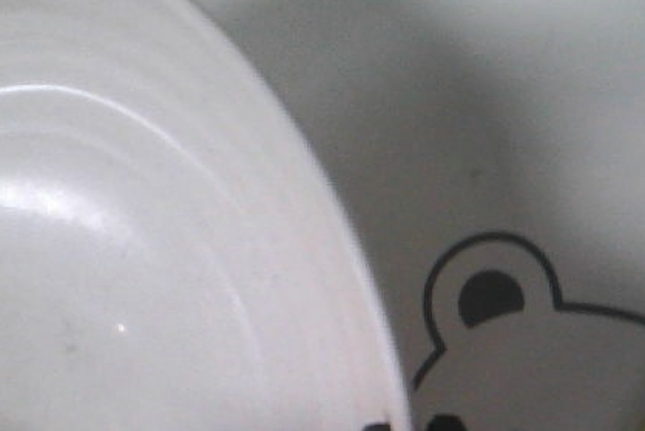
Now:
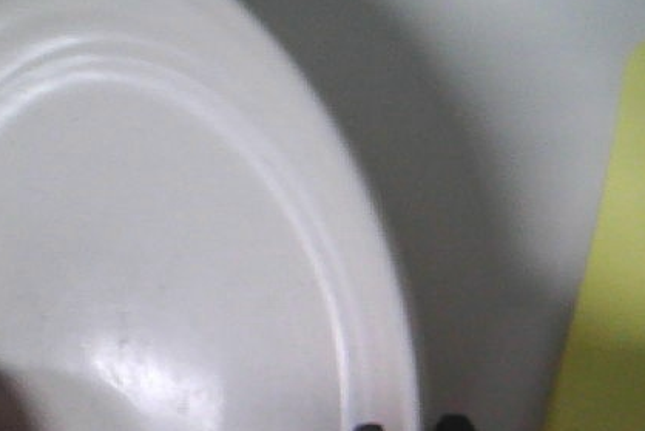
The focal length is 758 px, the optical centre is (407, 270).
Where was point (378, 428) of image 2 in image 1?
on the gripper
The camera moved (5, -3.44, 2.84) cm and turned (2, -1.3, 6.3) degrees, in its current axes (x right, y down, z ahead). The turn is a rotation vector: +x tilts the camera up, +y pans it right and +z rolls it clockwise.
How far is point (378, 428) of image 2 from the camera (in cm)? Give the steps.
Match in image 1: it moves with the camera, so can't triangulate
Estimated depth ≈ 11.1 cm
